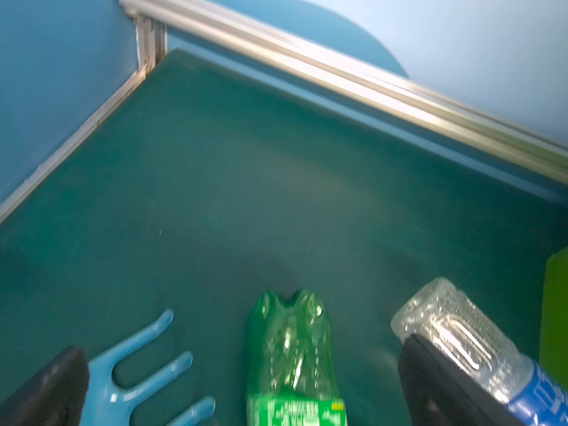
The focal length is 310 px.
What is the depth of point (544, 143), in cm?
33.9
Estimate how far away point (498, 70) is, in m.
0.338
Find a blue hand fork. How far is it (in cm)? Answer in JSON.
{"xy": [111, 401], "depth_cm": 21.1}
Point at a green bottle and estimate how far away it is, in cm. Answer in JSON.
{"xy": [292, 378], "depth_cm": 21.0}
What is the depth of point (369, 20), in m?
0.355
